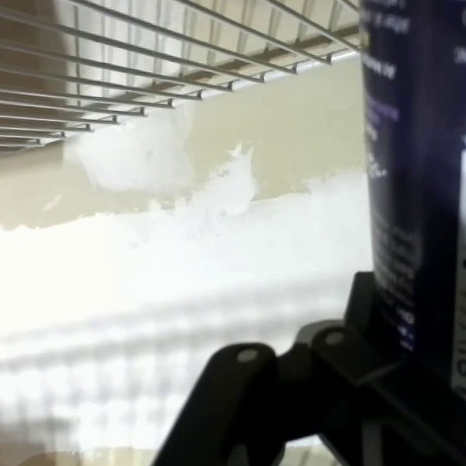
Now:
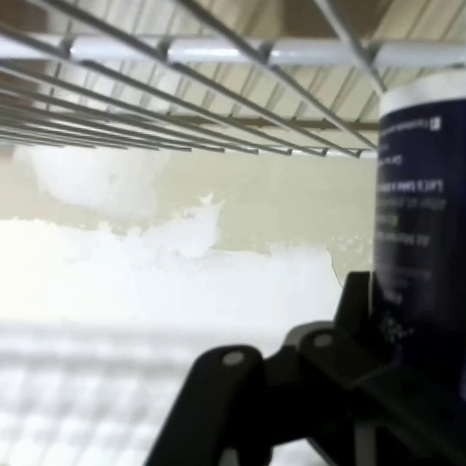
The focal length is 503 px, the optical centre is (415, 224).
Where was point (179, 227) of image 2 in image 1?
[218, 187]
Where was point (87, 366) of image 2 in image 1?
[173, 342]
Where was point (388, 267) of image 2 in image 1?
moved
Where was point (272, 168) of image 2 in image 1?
[288, 97]
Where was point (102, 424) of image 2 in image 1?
hidden
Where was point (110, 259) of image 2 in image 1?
[166, 235]
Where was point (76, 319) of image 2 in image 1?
[153, 300]
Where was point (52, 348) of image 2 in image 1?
[140, 332]
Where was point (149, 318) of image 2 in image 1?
[214, 284]
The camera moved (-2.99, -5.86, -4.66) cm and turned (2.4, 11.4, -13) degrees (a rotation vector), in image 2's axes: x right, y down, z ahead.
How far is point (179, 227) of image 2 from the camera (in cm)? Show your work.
Same point in image 1: (218, 187)
Lens distortion: small
Corrected for the turn = (218, 187) rotated by (-2.4, -11.4, 13) degrees = (106, 146)
Parallax in y = 146 - 227 = -81 px
Pixels from centre = 146 - 224 = -78 px
Depth = (focal length · move down - pixels from centre · move ahead) / parallax = (503 · (-5.86) - (-78) · (-4.66)) / (-81) = (-2947.58 - 363.48) / (-81) = -3311.06 / (-81) = 40.9 cm
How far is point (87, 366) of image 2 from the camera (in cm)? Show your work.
Same point in image 1: (173, 342)
Lens distortion: small
Corrected for the turn = (173, 342) rotated by (-2.4, -11.4, 13) degrees = (5, 303)
Parallax in x = 5 - 87 = -82 px
Pixels from centre = 5 - 415 = -410 px
Depth = (focal length · move right - pixels from centre · move ahead) / parallax = (503 · (-2.99) - (-410) · (-4.66)) / (-82) = (-1503.97 - 1910.6) / (-82) = -3414.57 / (-82) = 41.6 cm
